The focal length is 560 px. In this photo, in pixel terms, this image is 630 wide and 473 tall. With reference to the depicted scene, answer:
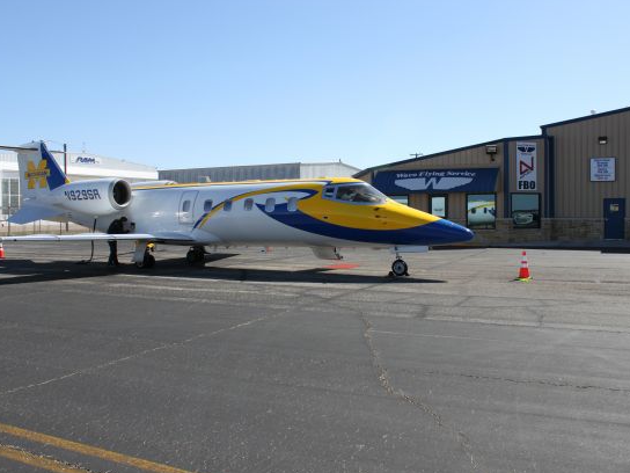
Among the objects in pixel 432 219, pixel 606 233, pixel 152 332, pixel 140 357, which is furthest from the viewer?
pixel 606 233

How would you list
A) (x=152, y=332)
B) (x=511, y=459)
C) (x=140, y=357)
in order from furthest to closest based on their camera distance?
(x=152, y=332), (x=140, y=357), (x=511, y=459)

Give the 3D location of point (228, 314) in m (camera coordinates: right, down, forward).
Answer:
(-1.48, 1.35, 9.69)

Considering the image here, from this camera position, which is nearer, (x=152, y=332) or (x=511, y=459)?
(x=511, y=459)

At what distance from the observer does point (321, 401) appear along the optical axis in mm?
5264

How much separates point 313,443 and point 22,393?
3.11 metres

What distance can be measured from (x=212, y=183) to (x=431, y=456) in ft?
52.3

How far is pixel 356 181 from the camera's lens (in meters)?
15.3

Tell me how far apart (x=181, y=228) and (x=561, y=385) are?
47.2ft

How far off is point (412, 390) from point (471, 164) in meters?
28.8

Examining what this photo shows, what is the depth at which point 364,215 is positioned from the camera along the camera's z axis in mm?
14546

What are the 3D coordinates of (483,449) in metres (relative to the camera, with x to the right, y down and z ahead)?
(1.27, 1.60, 4.21)

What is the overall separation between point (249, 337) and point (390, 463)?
13.6 ft

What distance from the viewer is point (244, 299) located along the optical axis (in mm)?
11368

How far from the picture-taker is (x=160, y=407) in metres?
5.16

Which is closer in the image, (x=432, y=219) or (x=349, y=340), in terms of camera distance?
(x=349, y=340)

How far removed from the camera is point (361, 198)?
14.8 metres

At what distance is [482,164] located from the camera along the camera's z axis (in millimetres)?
32427

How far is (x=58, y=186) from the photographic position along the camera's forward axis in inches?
790

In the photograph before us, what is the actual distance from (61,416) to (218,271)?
11.9 meters

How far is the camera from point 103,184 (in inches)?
746

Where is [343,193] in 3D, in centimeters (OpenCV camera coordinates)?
(76, -117, 1510)

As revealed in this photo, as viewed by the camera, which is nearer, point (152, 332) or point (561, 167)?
point (152, 332)
